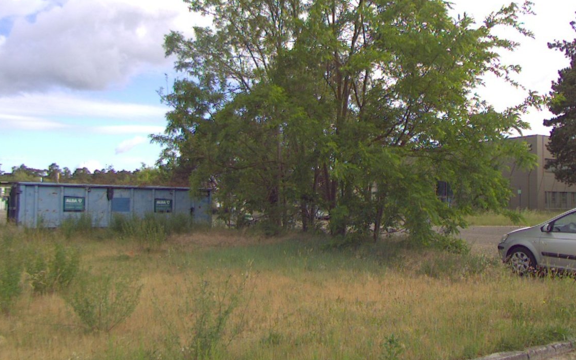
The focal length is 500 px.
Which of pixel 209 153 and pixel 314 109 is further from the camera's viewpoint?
pixel 209 153

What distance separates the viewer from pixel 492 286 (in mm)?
8074

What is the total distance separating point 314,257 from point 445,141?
18.4ft

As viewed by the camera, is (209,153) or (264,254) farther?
(209,153)

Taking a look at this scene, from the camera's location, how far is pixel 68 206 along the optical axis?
52.9ft

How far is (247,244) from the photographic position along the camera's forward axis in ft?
39.6

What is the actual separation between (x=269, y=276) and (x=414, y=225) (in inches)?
127

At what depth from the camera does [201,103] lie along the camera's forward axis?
14919mm

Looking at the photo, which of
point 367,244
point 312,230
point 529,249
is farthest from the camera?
point 312,230

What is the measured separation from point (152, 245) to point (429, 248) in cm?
665

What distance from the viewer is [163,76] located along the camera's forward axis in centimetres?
1955

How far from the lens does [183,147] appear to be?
15931 millimetres

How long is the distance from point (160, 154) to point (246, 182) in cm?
361

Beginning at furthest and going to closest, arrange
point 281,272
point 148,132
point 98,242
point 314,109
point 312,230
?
point 148,132 → point 98,242 → point 312,230 → point 314,109 → point 281,272

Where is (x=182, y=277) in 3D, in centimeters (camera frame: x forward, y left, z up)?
(872, 181, -162)

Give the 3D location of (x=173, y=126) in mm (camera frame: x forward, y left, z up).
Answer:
(16118, 3622, 1616)

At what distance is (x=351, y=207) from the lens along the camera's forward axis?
496 inches

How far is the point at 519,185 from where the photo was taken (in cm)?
6460

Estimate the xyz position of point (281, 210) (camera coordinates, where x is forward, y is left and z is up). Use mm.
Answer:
(15052, 211, -869)

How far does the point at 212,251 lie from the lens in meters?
11.5

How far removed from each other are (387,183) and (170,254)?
559 cm

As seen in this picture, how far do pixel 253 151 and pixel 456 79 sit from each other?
728cm

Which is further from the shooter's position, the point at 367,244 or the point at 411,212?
the point at 367,244
